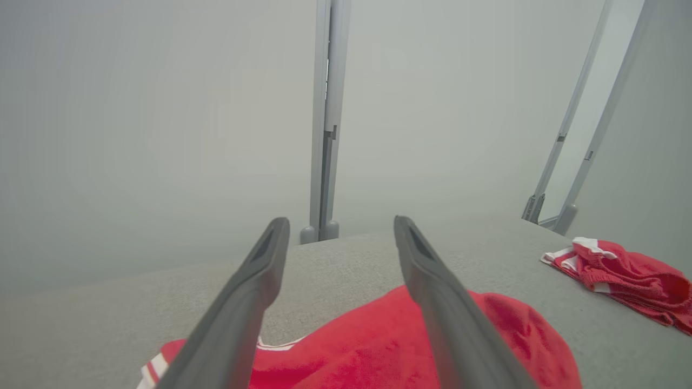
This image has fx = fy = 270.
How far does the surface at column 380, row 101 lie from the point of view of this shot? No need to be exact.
0.66 m.
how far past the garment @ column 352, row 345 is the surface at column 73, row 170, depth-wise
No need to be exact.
0.25 m.
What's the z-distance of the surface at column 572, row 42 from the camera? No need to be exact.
0.84 m.
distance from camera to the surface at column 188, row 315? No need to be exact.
0.26 m.
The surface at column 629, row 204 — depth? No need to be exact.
0.85 m.
